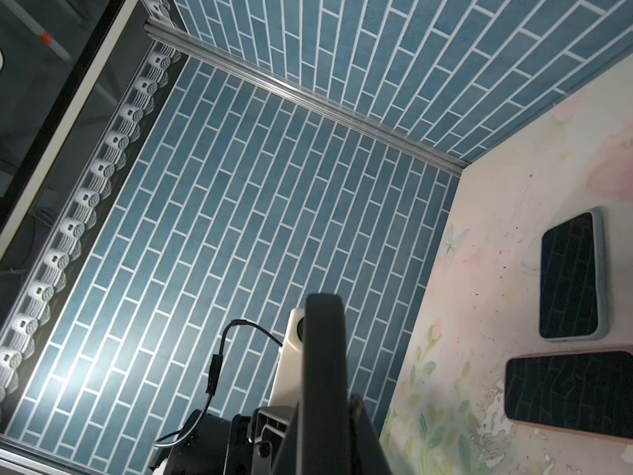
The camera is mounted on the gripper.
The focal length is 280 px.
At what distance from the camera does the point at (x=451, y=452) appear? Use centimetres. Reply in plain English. Measured from the camera, the point at (x=451, y=452) is 41.7 cm away.
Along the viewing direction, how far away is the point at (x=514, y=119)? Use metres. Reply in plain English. The range from the camera to the point at (x=514, y=119) is 0.605 m.
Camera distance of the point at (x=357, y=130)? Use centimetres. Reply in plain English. The point at (x=357, y=130) lies at roughly 81.9 cm from the camera.
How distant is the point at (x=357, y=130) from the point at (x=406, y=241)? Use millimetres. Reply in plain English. The segment joining the point at (x=406, y=241) and the point at (x=357, y=130) has a length of 329 mm.
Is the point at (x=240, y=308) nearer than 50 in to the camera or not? Yes
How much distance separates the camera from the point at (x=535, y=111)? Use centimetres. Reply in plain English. The point at (x=535, y=111) sits 56.8 cm from the camera.
